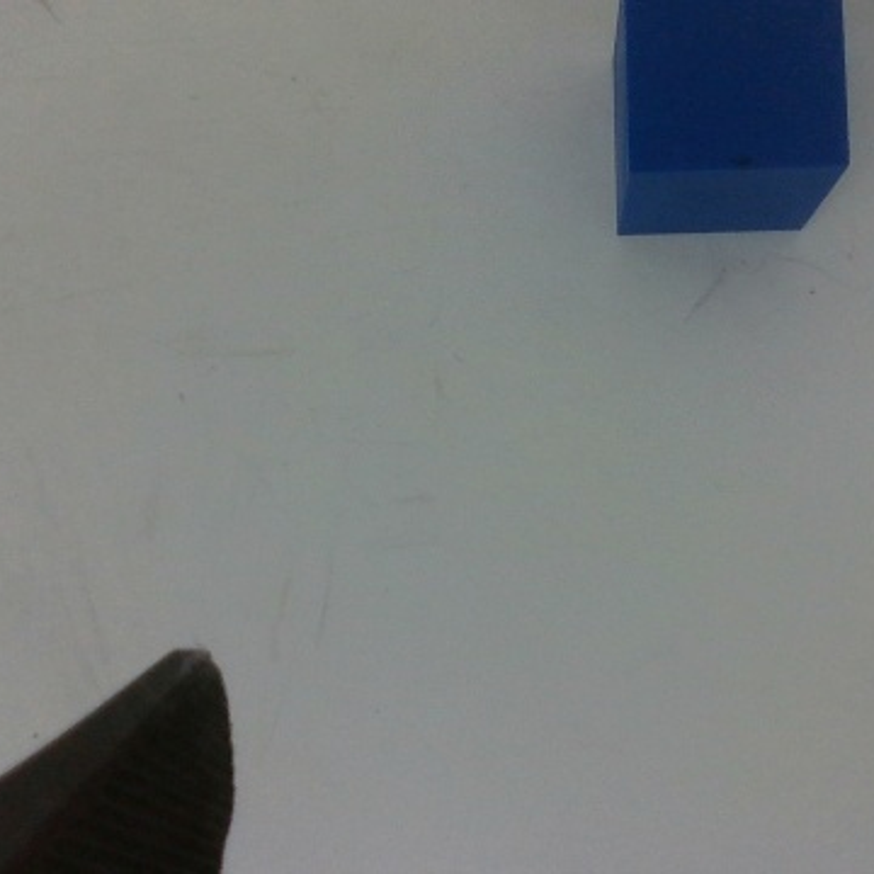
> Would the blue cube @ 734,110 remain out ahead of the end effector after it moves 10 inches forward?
Nope
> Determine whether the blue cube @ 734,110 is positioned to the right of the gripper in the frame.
Yep
